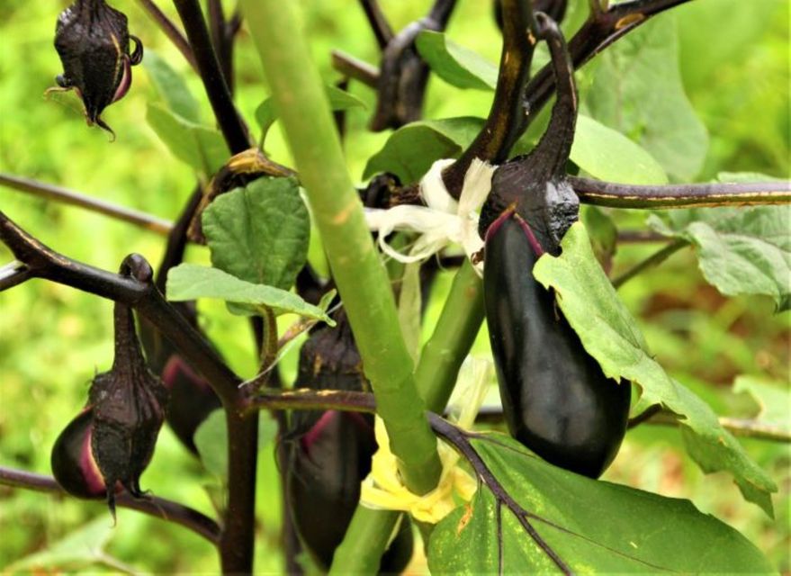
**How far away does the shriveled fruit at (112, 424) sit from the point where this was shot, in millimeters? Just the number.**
666

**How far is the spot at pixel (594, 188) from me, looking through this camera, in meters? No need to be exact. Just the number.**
0.63

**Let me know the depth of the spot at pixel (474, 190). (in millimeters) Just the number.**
645

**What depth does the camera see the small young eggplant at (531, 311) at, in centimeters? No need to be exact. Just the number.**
60

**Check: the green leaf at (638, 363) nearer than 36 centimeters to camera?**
no

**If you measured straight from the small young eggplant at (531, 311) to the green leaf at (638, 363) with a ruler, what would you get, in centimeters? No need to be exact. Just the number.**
4

